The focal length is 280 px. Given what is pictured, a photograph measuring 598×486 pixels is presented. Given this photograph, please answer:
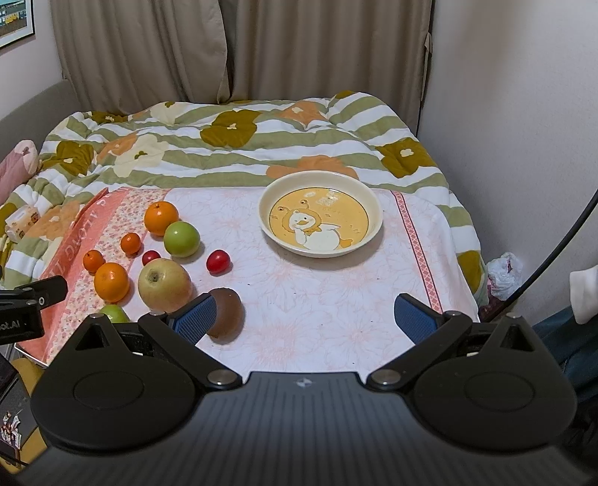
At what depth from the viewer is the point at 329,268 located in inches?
15.52

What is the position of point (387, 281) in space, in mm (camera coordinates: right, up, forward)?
(119, -70, 379)

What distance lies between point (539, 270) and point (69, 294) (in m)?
0.91

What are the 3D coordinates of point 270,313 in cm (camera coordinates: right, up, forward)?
(-4.1, -10.3, 34.3)

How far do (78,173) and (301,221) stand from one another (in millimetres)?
1085

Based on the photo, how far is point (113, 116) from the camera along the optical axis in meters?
1.32

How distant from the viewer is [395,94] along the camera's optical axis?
136.9 cm

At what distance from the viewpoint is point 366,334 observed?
1.061ft

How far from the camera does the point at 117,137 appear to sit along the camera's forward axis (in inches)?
44.65

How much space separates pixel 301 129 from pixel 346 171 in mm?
329

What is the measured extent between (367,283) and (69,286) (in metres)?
0.49

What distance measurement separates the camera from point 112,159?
0.96 meters

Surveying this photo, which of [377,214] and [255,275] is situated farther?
[377,214]

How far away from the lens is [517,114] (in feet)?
2.10

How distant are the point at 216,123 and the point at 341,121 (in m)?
0.56

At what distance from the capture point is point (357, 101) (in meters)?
1.14

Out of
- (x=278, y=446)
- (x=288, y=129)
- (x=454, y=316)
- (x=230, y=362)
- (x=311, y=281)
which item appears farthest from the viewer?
(x=288, y=129)

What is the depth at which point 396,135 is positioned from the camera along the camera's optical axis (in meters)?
1.03

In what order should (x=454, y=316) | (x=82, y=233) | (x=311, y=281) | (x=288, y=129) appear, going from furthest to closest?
(x=288, y=129) > (x=82, y=233) > (x=311, y=281) > (x=454, y=316)

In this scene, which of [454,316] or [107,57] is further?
[107,57]

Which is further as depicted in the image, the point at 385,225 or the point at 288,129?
the point at 288,129

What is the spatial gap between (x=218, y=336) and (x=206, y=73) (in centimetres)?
129.0

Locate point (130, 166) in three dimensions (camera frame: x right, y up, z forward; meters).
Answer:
(-0.677, 0.257, 0.920)
